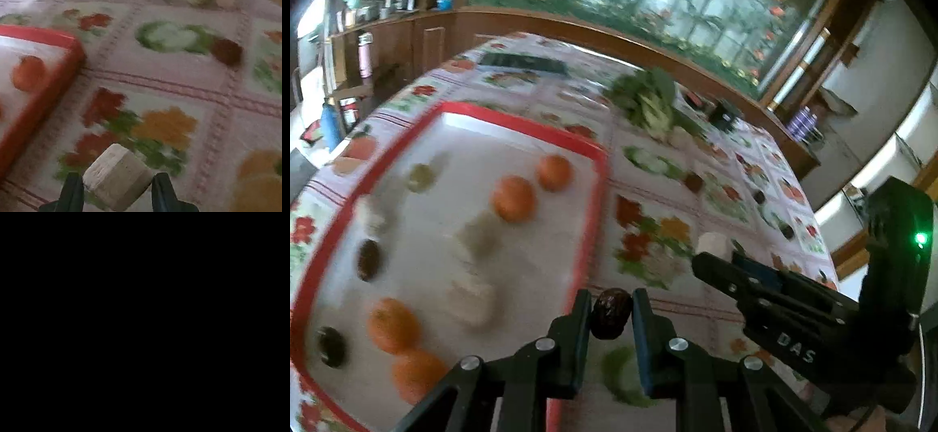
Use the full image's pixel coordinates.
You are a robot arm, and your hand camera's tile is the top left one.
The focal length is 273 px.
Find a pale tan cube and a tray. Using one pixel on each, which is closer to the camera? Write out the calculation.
Pale tan cube: at (118, 184), depth ≈ 10.8 cm
Tray: at (46, 99), depth ≈ 21.4 cm
Depths: 10.8 < 21.4
Closer to the camera: pale tan cube
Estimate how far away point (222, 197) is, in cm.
15.2
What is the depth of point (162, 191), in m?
0.10
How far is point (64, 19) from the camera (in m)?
0.32
